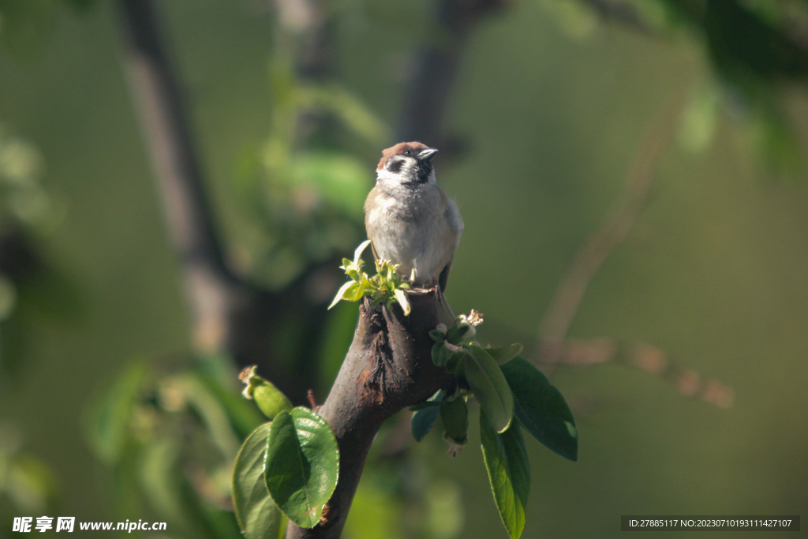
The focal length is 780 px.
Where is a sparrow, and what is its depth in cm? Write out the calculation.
Location: (413, 216)
Endpoints: (397, 144), (451, 318)
Span in pixels = sqrt((451 - 397)**2 + (318 - 144)**2) = 182 px
Actual span ~ 13.1 cm
Depth = focal length * actual span / span in pixels = 780 * 13.1 / 182 = 56.1 cm
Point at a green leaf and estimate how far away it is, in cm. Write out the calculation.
Location: (301, 465)
Endpoints: (299, 407), (304, 527)
Span in pixels = sqrt((304 - 299)**2 + (527 - 407)**2) = 120 px
Actual span ~ 6.0 cm
Depth = focal length * actual span / span in pixels = 780 * 6.0 / 120 = 39.0 cm
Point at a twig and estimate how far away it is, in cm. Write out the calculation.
Location: (606, 235)
Endpoints: (540, 359), (681, 92)
Span in pixels = sqrt((681 - 540)**2 + (359 - 92)**2) = 302 px
Actual span ~ 29.9 cm
Depth = focal length * actual span / span in pixels = 780 * 29.9 / 302 = 77.2 cm
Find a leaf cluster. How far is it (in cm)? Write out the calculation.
Location: (374, 284)
Endpoints: (339, 267), (405, 294)
Span in pixels = sqrt((405 - 339)**2 + (294 - 267)**2) = 71 px
Actual span ~ 3.6 cm
Depth = focal length * actual span / span in pixels = 780 * 3.6 / 71 = 39.5 cm
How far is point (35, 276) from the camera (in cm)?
97.3
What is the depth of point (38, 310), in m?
0.964
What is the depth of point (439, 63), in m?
0.954
